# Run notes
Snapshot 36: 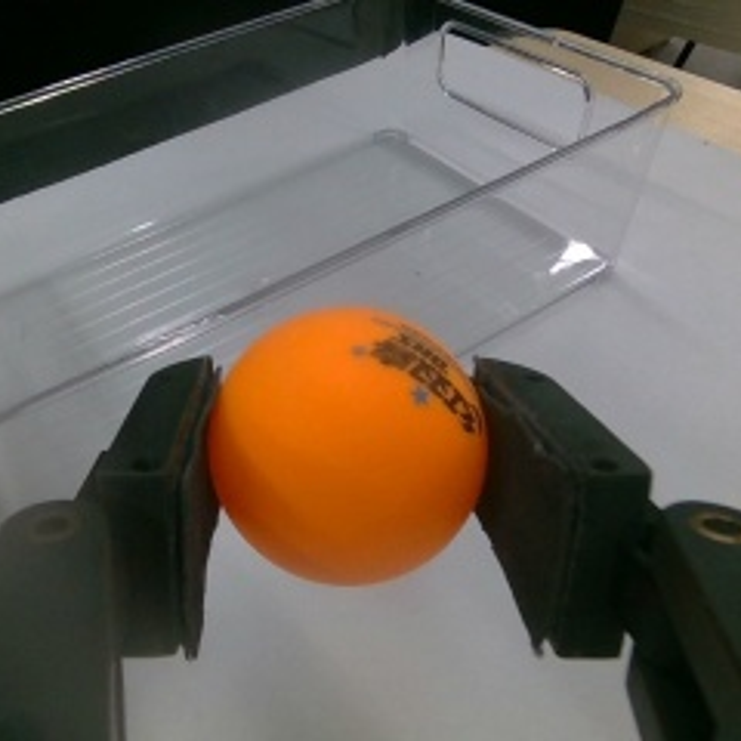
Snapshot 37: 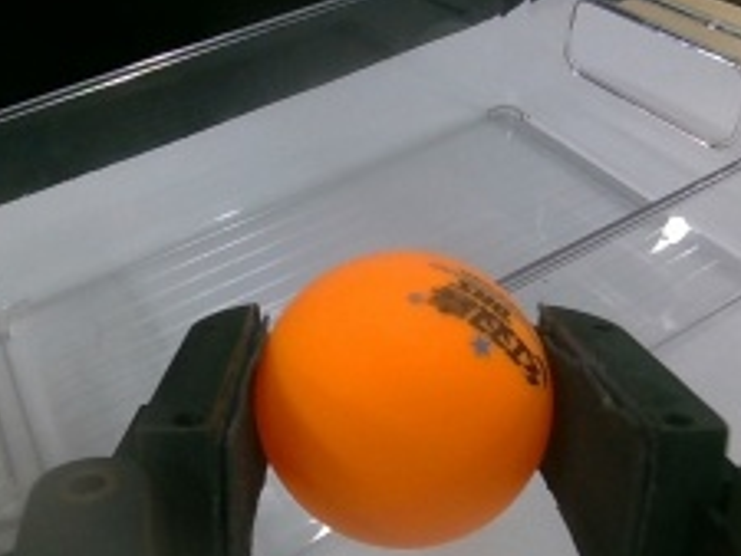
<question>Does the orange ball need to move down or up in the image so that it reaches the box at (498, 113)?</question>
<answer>up</answer>
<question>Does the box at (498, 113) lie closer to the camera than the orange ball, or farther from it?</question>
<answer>farther</answer>
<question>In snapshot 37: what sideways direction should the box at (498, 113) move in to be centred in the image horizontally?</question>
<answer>left</answer>
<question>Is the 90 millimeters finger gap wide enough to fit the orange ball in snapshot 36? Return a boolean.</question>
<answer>true</answer>
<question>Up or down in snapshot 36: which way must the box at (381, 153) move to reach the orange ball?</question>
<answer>down</answer>
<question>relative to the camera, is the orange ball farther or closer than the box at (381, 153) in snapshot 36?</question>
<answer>closer</answer>
